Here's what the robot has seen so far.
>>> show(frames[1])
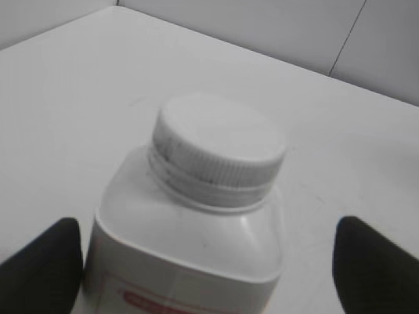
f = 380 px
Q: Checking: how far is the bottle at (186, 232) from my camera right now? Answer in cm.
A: about 10.1 cm
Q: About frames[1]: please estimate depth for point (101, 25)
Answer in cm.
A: about 55.9 cm
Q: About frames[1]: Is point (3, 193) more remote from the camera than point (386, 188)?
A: no
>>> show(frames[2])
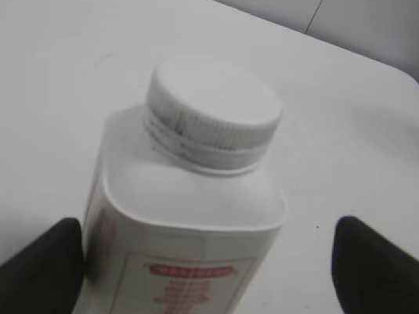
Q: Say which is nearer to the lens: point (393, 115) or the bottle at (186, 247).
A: the bottle at (186, 247)
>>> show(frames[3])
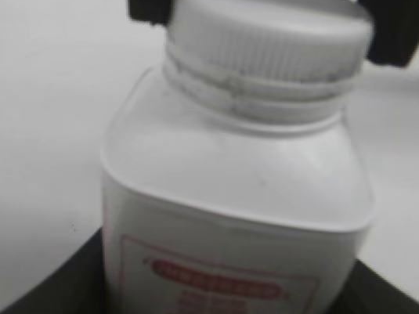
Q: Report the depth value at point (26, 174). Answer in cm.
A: about 22.1 cm
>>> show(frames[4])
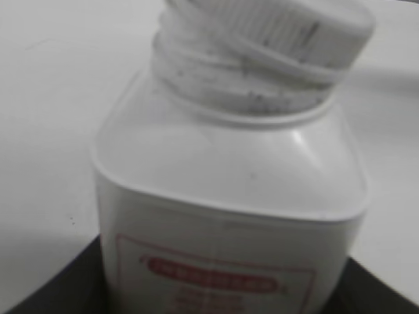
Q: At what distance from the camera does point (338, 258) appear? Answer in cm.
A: about 9.4 cm
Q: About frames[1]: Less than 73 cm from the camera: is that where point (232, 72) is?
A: yes
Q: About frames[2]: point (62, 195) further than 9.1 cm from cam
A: yes
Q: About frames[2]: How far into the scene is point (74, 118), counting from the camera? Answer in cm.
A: about 28.5 cm
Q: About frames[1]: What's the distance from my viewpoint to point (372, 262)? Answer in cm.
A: about 9.8 cm
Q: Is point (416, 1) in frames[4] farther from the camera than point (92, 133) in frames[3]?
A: yes
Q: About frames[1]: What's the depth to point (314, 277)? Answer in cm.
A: about 26.0 cm
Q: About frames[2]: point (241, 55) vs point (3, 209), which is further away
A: point (241, 55)
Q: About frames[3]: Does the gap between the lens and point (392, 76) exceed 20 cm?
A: yes
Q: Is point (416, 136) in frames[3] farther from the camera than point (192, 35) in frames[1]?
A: no
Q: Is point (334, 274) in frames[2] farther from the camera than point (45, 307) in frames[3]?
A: yes
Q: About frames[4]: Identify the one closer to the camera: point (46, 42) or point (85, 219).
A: point (85, 219)
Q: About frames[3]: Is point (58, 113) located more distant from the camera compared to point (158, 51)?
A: no
